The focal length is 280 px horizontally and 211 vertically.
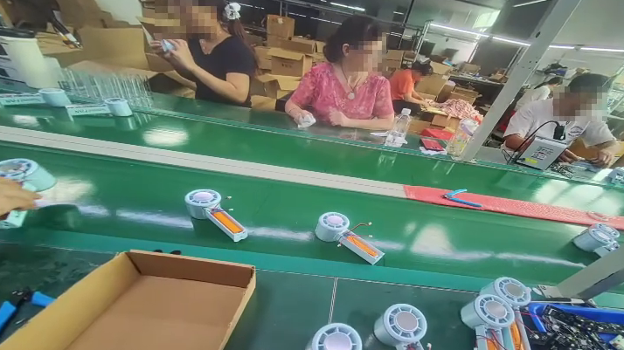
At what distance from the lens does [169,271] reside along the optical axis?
1.367 ft

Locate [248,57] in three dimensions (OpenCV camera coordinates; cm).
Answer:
(-27.6, -71.7, 143.1)

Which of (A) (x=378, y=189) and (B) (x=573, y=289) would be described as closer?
(B) (x=573, y=289)

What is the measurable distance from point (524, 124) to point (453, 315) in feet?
5.114

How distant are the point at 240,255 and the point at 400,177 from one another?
0.917m

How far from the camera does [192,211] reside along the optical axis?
57.3 cm

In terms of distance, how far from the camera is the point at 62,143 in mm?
816

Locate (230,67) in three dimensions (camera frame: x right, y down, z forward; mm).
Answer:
(-361, -651, 1436)

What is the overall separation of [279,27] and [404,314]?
17.515 feet

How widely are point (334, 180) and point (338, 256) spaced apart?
1.048 feet

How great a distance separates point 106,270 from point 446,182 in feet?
4.102

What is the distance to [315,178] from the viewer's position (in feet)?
2.511

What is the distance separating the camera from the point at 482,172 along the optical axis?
111.6 centimetres

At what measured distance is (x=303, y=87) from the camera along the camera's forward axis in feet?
4.111

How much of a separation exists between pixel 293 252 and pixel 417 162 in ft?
2.689

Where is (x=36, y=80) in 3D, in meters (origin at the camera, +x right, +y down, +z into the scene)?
(-0.922, -0.416, 1.164)

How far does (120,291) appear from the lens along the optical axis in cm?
40.1

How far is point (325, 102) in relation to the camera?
4.071 feet

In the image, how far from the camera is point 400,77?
2.920m
